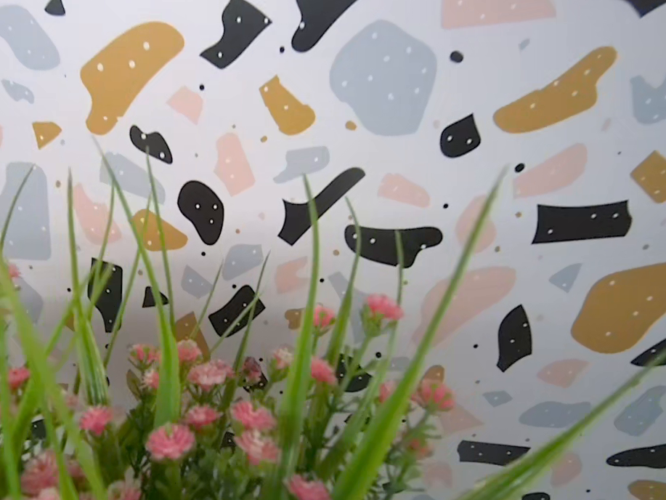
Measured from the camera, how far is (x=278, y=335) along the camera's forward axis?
367 millimetres

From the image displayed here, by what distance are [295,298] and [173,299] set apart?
88 millimetres

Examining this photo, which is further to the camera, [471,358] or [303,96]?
[471,358]

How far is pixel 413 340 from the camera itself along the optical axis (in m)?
0.382

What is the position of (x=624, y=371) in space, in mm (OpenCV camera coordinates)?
(192, 83, 409)

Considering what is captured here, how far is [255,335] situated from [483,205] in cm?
16.7

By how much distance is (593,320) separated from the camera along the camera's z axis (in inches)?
15.38

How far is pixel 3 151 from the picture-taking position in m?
0.287

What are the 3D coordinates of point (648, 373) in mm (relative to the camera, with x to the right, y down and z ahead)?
(207, 85, 413)

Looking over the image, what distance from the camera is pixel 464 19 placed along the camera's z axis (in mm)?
308

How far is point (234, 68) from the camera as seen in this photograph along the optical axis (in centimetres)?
29.6

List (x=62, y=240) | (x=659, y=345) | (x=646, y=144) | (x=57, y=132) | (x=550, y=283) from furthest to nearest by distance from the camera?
(x=659, y=345)
(x=550, y=283)
(x=646, y=144)
(x=62, y=240)
(x=57, y=132)

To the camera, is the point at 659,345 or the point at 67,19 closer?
the point at 67,19

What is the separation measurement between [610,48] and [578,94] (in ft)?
0.074

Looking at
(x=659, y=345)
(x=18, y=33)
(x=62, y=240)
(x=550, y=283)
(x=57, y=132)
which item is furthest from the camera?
(x=659, y=345)

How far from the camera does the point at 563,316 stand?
0.387 metres

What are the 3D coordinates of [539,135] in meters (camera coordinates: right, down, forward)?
(0.109, -0.057, 0.337)

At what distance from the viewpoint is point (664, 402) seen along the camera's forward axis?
1.392 ft

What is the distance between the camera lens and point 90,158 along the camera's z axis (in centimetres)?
29.9

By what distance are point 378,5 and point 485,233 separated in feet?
0.479

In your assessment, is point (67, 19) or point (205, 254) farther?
point (205, 254)

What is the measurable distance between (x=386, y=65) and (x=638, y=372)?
0.269 metres

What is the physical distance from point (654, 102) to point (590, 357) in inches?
6.20
